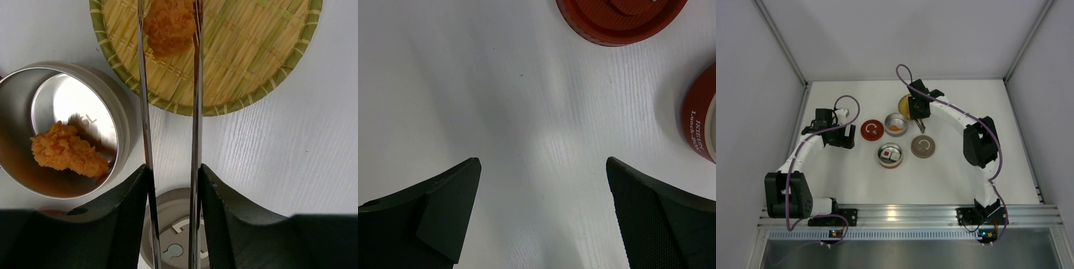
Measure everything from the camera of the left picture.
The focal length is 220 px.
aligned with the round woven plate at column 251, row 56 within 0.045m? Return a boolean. False
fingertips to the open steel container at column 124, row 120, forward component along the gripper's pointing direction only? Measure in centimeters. 4.2cm.
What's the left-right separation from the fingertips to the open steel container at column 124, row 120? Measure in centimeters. 4.0cm to the left.
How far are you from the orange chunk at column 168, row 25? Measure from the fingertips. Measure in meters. It's 0.097m.
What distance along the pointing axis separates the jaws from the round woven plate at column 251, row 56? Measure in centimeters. That'd be 8.9cm.
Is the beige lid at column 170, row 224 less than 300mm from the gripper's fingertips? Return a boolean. True
